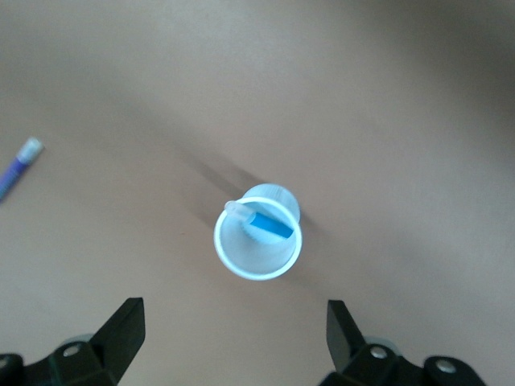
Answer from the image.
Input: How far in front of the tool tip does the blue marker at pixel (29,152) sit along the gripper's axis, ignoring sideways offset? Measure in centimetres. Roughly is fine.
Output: 28
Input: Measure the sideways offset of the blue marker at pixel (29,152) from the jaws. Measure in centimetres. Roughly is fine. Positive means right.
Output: -31
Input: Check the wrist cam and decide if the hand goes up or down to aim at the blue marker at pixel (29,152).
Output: up
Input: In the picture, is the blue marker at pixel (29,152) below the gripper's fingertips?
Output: no
